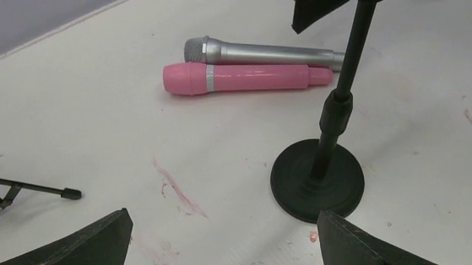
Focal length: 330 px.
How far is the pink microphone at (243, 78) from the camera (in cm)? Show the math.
True size ≈ 23.3 cm
Endpoints: (163, 78), (332, 78)
Size in the image = 332 - 163 = 169 px
Distance = focal length * true size / size in the image = 330 * 23.3 / 169 = 45.5 cm
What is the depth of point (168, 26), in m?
0.562
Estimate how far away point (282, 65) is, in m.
0.459
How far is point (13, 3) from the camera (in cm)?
52.6
